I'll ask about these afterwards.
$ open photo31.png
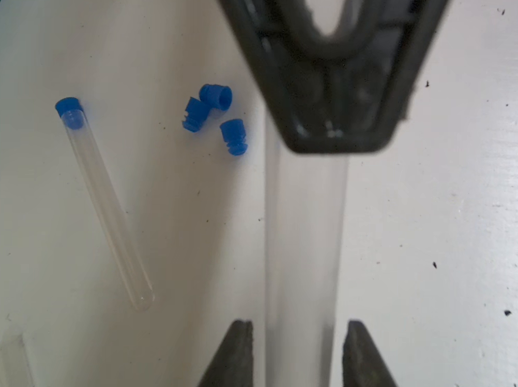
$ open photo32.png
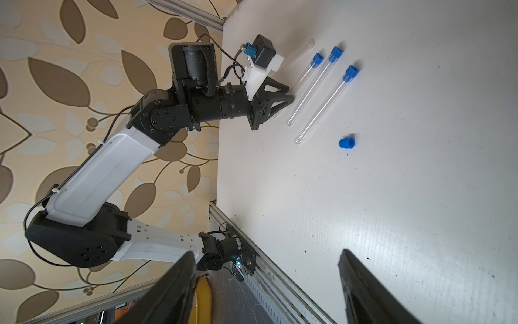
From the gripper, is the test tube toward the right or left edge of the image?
right
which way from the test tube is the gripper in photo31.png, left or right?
right
